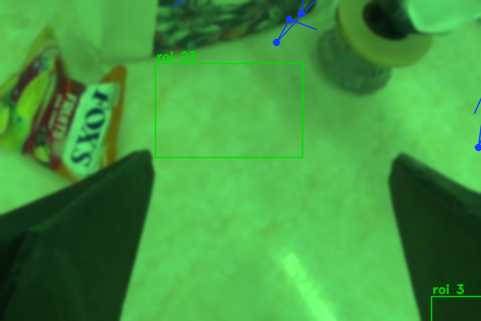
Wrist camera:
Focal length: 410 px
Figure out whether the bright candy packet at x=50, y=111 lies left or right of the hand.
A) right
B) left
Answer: B
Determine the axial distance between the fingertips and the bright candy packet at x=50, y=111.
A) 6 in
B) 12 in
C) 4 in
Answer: A
